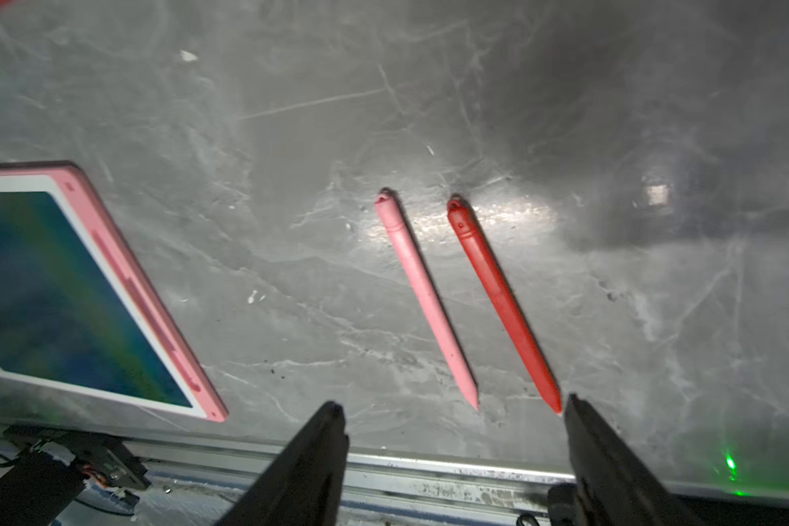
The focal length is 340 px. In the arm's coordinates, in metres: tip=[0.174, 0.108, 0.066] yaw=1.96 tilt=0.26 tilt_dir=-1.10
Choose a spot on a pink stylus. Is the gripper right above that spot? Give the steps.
Pink stylus: pixel (425, 293)
Spot straight below the gripper: (474, 284)
Error right in the picture ~ -0.021 m
Error up in the picture ~ -0.007 m
Picture right, in the arm's axes = (cos(yaw), sin(yaw)) = (cos(1.96), sin(1.96)) = (-0.379, 0.925)
Picture up, in the arm's axes = (-sin(yaw), cos(yaw)) = (-0.925, -0.379)
Move = error right * picture right + error up * picture up = -0.021 * (-0.379, 0.925) + (-0.007) * (-0.925, -0.379) = (0.014, -0.017) m
Target = tip + move = (0.174, 0.108) + (0.014, -0.017) = (0.188, 0.091) m
Length of the move = sqrt(0.014**2 + (-0.017)**2) = 0.022 m
Lined up (within 0.02 m)? 0.022 >= 0.02, so no
